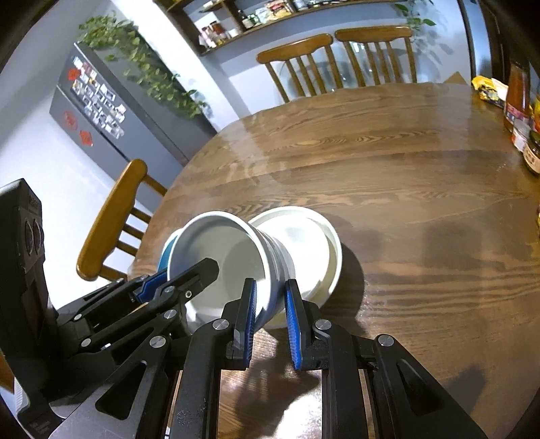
- The spot at pixel (270, 102): more than 0.74m from the lens or not?
- yes
- The spot at pixel (96, 211): more than 0.88m from the lens or not?
- yes
- The spot at pixel (260, 237): more than 0.16m from the lens or not?
- no
- The spot at pixel (436, 180): more than 0.1m from the lens or not?
- yes
- The spot at pixel (130, 233): more than 0.45m from the lens or not?
- yes
